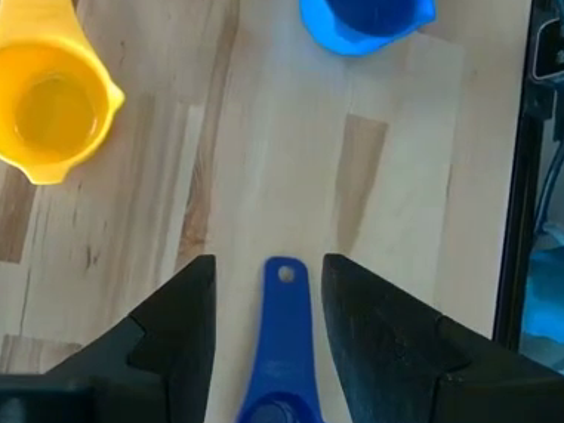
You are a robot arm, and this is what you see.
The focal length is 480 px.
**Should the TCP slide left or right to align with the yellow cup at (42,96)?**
left

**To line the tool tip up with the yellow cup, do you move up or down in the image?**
up

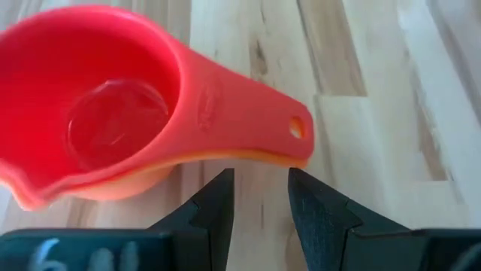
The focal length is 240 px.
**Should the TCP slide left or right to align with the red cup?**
left

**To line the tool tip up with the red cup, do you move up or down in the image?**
up

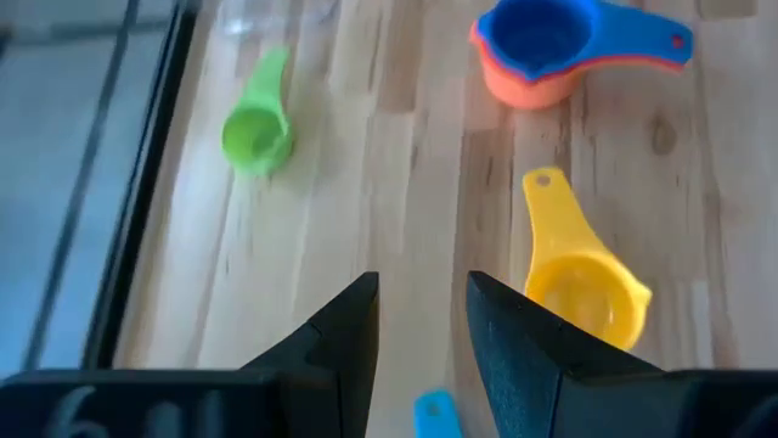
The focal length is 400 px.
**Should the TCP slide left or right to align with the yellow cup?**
right

